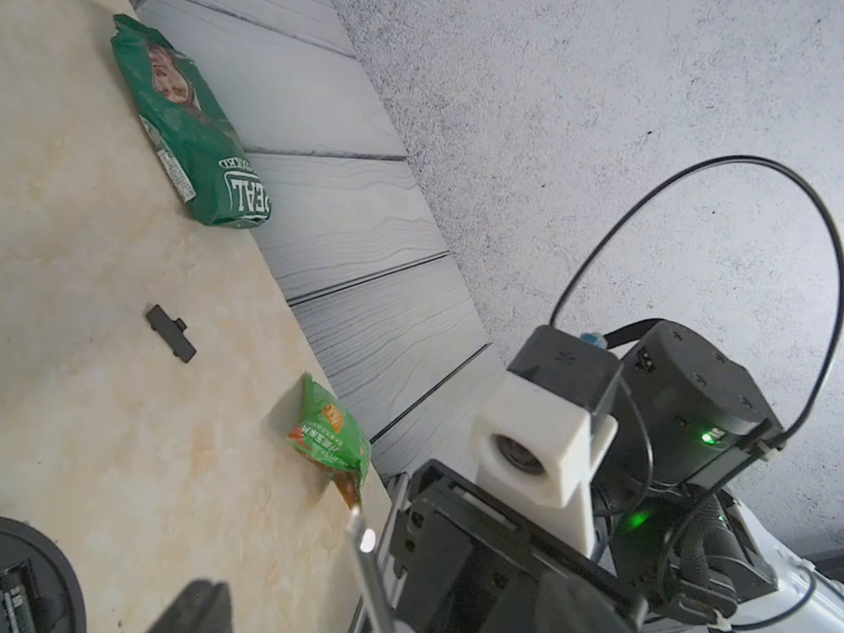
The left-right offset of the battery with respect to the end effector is 0.171 meters to the left.
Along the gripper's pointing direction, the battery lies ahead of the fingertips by 0.103 meters.
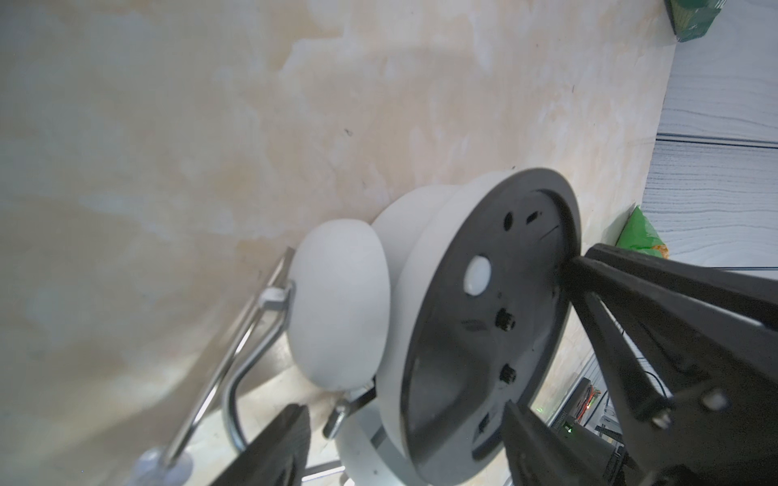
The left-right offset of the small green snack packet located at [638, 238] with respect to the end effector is 0.301 meters to the right.
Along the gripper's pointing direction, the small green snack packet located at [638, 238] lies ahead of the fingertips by 0.248 meters.
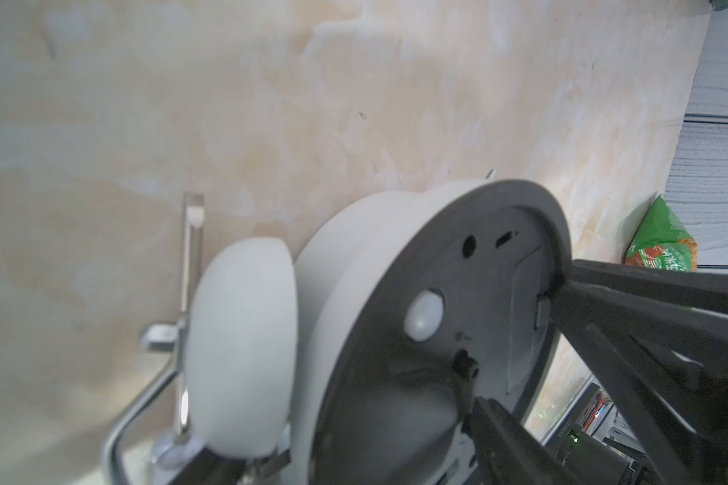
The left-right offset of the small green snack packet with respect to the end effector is 0.314 meters to the right.
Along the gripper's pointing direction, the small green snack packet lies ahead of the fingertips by 0.198 meters.
